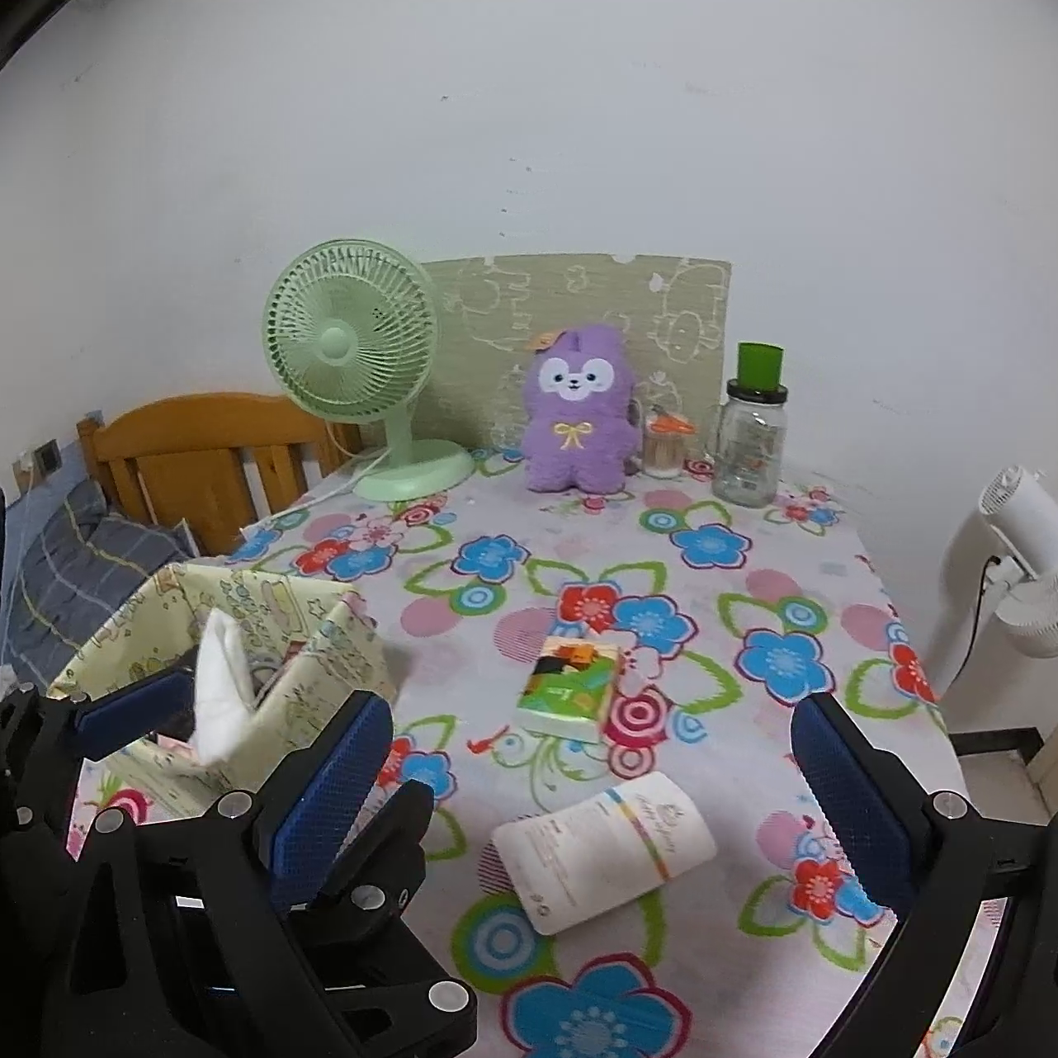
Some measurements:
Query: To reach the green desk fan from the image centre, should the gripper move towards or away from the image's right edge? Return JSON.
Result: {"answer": "away from"}
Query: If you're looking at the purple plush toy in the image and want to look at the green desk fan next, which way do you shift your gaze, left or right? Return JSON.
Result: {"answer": "left"}
